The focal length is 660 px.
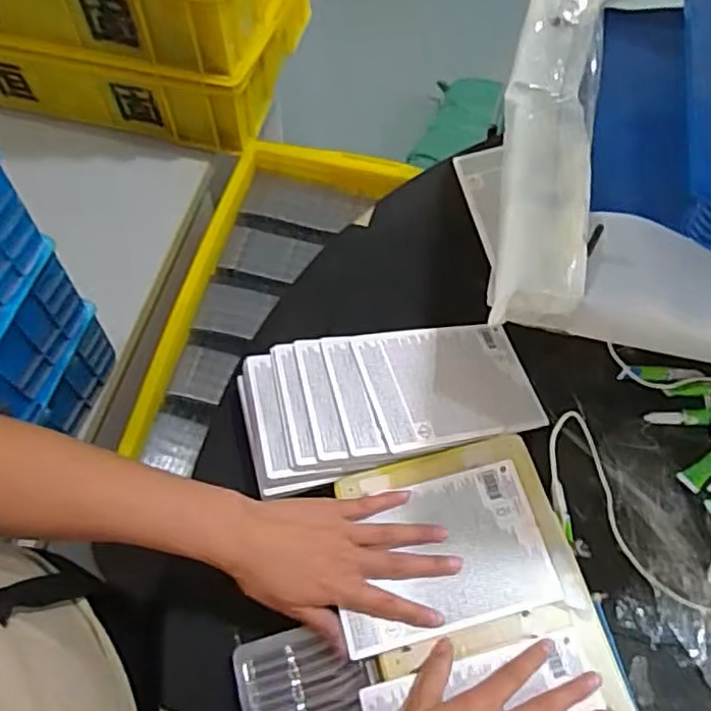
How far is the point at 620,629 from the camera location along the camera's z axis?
54.0 centimetres

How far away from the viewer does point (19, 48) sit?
0.93 meters

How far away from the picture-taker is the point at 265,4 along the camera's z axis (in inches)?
35.71

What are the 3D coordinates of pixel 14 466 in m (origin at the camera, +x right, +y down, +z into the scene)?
(-0.210, 0.068, 0.410)

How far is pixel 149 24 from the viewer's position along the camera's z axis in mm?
851

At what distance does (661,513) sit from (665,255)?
0.759ft

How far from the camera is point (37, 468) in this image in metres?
0.42

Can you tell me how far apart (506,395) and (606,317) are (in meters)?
0.14

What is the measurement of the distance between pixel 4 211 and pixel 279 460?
0.32 meters

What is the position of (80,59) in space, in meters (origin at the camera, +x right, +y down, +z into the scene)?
(-0.383, -0.413, 0.926)

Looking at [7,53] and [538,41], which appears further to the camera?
[7,53]

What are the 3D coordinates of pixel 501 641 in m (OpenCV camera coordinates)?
(0.109, 0.213, 0.495)

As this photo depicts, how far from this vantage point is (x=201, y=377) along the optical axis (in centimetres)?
87.4

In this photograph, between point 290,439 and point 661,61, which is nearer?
point 290,439

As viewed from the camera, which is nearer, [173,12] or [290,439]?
[290,439]

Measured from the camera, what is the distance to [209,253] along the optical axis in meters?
0.95

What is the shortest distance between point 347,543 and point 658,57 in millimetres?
513

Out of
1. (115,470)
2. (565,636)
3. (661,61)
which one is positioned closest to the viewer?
(115,470)

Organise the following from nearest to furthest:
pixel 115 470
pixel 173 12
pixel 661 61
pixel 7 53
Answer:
pixel 115 470, pixel 661 61, pixel 173 12, pixel 7 53

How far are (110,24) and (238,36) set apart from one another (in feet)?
0.55

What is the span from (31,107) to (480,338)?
832mm

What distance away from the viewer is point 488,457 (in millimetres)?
562

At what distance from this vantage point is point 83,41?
0.90 meters
